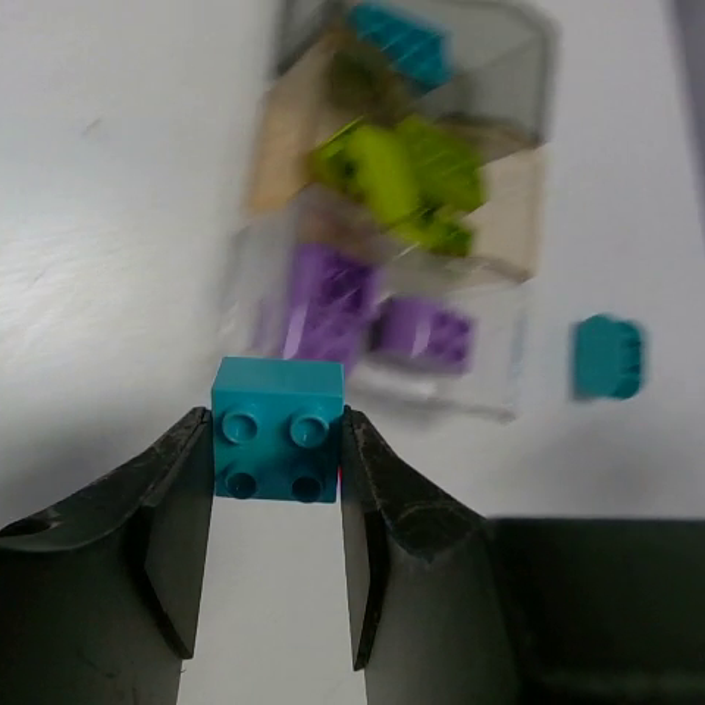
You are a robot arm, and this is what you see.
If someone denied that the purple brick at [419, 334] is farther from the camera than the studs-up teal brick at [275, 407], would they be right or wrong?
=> Wrong.
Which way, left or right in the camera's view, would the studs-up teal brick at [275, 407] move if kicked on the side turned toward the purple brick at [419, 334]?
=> Left.
